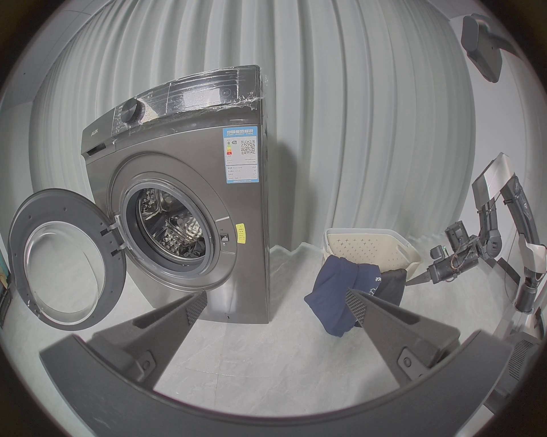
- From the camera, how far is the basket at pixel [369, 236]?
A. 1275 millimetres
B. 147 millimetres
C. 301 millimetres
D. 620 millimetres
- D.
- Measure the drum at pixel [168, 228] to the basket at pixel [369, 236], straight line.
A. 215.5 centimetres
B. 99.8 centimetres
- B.
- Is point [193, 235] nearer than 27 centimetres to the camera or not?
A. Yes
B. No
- B.
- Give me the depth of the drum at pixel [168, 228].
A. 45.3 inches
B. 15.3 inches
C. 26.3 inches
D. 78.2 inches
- C.
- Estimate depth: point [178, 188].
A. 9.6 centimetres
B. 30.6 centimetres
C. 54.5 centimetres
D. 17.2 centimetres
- B.
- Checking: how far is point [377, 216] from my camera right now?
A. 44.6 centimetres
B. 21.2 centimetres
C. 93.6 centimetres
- C.
